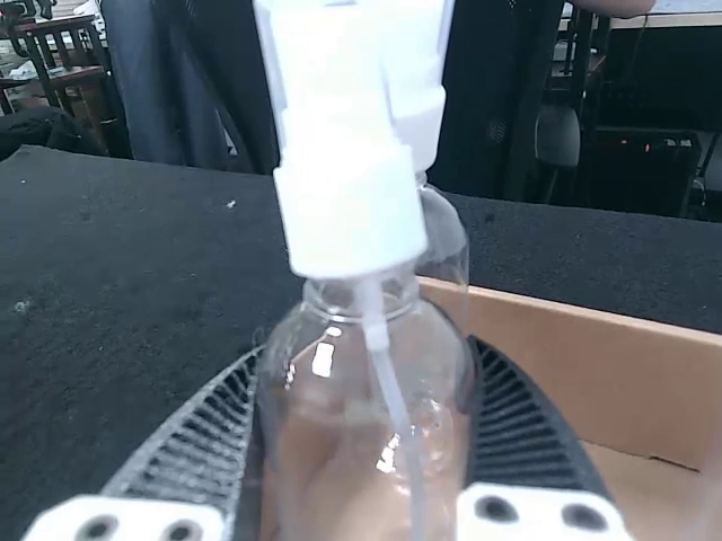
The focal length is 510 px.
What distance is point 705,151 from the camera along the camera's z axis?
1362mm

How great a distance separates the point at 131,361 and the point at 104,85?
2.065 metres

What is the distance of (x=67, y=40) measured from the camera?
1913 mm

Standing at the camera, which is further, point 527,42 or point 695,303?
point 527,42

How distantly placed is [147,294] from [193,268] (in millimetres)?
30

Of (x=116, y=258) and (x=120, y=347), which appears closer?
(x=120, y=347)

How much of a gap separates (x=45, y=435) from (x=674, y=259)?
0.301 m

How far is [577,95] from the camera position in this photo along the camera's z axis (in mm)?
1090

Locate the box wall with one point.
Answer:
[587, 361]

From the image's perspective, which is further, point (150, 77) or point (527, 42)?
point (150, 77)

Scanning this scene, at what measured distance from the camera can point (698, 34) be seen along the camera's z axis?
1226 millimetres

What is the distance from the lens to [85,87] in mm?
1927

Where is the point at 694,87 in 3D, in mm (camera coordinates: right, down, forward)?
(855, -448, 1286)

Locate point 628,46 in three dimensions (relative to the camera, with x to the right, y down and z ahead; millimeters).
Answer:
(698, -556, 1304)

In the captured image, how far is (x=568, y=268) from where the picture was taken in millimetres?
265

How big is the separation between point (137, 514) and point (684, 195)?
1.515 m

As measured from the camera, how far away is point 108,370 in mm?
236

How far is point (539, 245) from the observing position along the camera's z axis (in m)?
0.287
